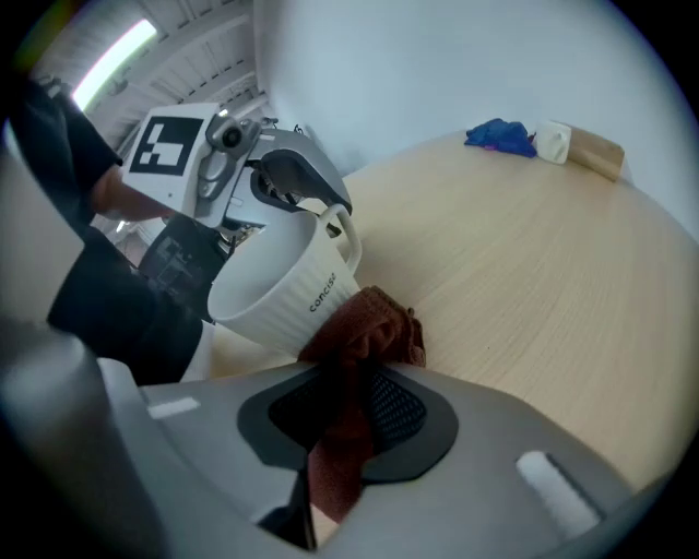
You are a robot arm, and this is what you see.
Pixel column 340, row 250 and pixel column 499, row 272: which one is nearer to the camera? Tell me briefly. Looks like pixel column 499, row 272.
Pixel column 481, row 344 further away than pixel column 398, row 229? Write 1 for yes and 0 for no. 0
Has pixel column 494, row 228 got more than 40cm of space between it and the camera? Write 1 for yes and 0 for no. 0
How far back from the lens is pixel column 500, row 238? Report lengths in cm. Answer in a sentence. It's roughly 14.3cm from the lens.
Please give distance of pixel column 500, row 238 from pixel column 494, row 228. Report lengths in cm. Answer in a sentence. The distance is about 1.8cm.
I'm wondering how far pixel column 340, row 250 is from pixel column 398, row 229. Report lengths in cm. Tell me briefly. About 8.6cm.
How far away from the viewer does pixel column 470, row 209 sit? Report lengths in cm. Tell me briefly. Roughly 18.8cm.
